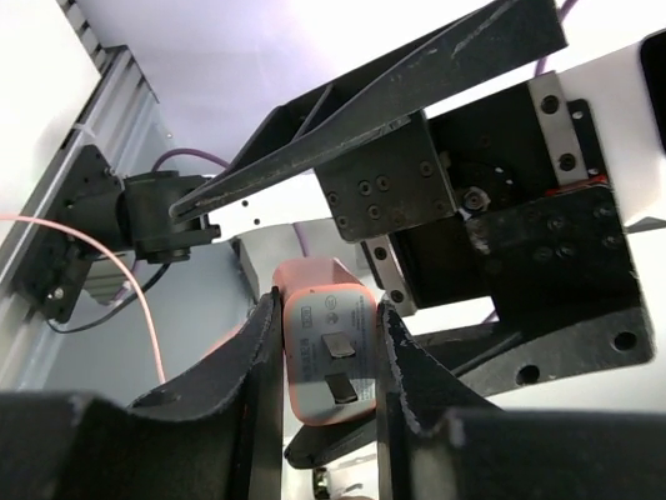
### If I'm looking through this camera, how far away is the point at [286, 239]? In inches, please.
The camera is 40.6 in from the point at [286, 239].

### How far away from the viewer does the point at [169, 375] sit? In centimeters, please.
Depth: 69.1 cm.

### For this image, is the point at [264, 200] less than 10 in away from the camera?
no

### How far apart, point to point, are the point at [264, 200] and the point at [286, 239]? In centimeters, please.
They're about 54.1 cm apart.

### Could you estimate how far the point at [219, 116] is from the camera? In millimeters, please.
Somewhere near 760 mm.

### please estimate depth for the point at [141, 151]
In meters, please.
Estimated at 0.689 m.

